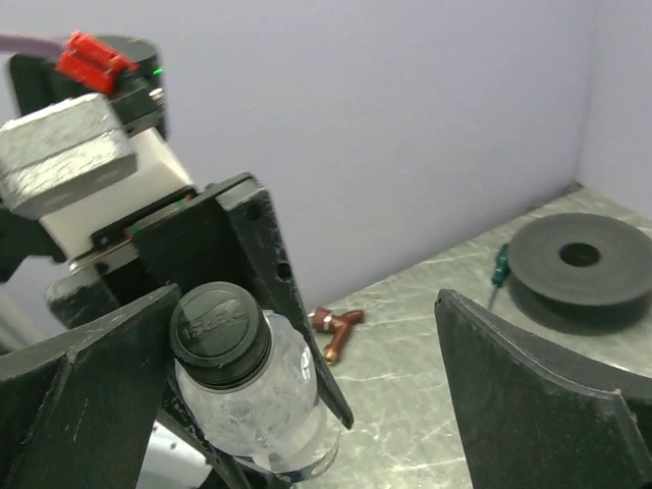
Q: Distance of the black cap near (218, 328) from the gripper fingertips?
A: 3.1 cm
